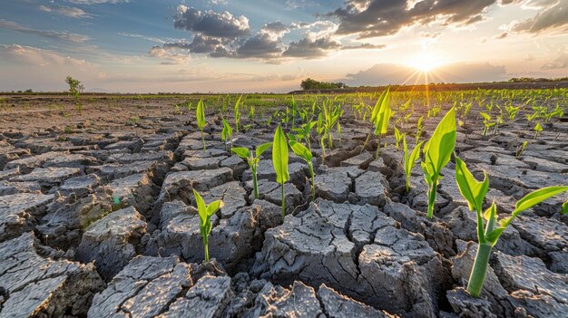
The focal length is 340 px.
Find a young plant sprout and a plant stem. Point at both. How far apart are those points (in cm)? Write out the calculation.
Young plant sprout: pixel (438, 155), depth ≈ 53.7 cm
Plant stem: pixel (479, 270), depth ≈ 44.7 cm
Gap in the image plane ≈ 15.4 cm
Depth gap = 53.7 - 44.7 = 9.0 cm
Total distance = √(gap in the image plane² + depth gap²) = √(15.4² + 9.0²) = 17.8 cm
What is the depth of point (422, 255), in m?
0.552
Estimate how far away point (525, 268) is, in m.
0.519
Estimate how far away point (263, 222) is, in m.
0.700
